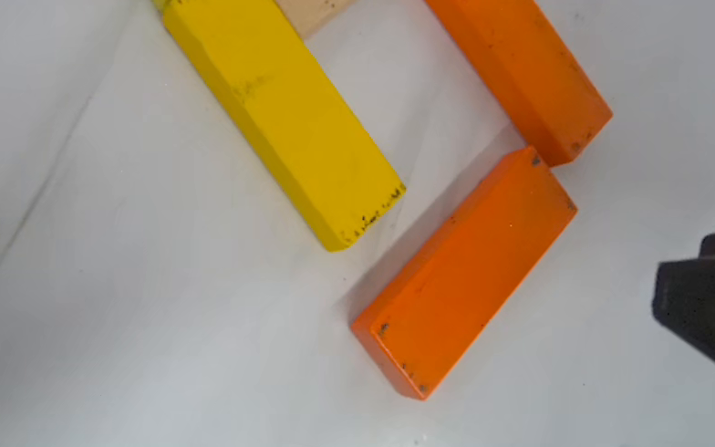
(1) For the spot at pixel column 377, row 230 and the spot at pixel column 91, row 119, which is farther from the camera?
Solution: the spot at pixel column 377, row 230
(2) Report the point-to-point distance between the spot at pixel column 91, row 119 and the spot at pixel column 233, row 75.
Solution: ~1.8in
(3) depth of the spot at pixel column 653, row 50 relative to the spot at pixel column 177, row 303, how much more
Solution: ~4.0in
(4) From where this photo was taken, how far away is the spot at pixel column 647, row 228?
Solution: ~10.6in
